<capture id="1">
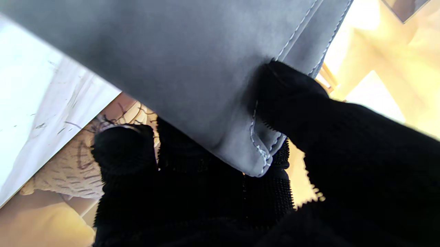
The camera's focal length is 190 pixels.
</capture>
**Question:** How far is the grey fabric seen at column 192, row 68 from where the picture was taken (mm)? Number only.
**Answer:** 82

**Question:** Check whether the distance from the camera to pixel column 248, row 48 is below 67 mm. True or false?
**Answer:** false

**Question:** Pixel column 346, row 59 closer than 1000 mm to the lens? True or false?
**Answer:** true

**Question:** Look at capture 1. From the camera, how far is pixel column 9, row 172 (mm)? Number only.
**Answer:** 321

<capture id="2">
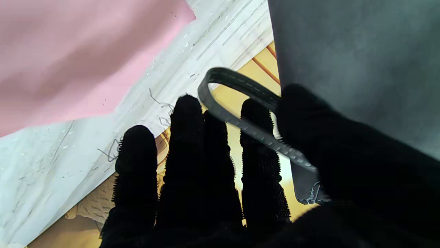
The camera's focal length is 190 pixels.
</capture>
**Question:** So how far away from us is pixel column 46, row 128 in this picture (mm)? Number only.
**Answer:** 183

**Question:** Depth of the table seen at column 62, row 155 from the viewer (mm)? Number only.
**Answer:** 247

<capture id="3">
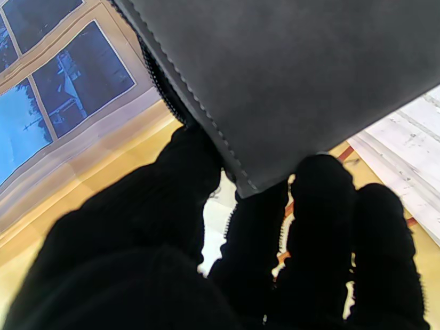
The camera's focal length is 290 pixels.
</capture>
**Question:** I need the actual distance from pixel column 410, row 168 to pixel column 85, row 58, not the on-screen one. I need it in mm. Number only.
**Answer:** 682

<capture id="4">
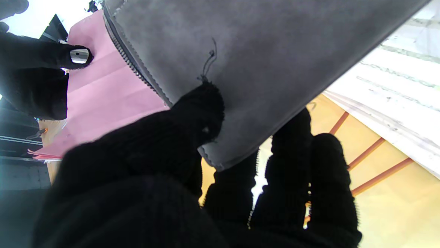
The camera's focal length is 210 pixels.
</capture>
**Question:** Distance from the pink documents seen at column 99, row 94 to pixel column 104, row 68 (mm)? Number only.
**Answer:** 27

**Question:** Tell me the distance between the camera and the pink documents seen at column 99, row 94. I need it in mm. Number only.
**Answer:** 204

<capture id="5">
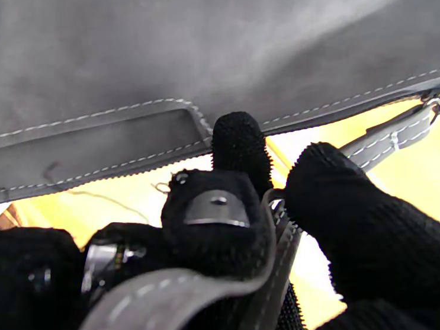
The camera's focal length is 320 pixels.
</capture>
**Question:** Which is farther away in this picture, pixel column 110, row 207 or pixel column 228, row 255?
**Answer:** pixel column 110, row 207

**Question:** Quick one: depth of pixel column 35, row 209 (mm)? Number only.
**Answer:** 495

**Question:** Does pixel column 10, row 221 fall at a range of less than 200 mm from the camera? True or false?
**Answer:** false

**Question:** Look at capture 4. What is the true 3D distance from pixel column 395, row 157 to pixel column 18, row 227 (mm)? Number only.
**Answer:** 3049

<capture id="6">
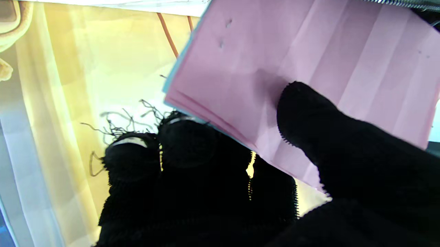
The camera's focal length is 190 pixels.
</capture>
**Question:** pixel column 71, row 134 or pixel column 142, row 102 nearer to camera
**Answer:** pixel column 71, row 134

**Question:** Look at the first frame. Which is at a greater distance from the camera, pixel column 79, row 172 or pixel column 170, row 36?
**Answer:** pixel column 79, row 172

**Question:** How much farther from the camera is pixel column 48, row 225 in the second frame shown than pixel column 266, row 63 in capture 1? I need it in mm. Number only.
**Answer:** 376

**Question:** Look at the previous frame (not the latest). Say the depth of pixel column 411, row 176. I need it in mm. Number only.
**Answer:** 669

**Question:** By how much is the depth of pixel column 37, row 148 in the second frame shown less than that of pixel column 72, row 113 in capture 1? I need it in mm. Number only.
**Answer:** 135

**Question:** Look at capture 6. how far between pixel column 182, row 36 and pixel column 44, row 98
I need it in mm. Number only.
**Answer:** 346

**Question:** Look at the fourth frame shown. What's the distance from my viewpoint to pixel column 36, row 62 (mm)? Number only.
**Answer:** 164

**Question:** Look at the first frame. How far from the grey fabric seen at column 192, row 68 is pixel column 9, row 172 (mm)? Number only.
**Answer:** 441

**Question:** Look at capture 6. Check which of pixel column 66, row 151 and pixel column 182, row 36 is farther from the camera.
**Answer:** pixel column 182, row 36

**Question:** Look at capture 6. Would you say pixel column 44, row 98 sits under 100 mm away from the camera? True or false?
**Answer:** false

